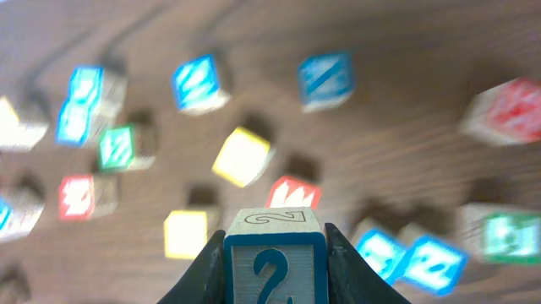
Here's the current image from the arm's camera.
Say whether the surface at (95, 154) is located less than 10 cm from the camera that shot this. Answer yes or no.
no
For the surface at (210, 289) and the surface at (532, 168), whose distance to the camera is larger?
the surface at (532, 168)
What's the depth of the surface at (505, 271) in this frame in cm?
19.4 cm
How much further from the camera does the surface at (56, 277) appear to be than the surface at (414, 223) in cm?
6.2 cm
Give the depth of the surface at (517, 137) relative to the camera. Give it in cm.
17.1 cm
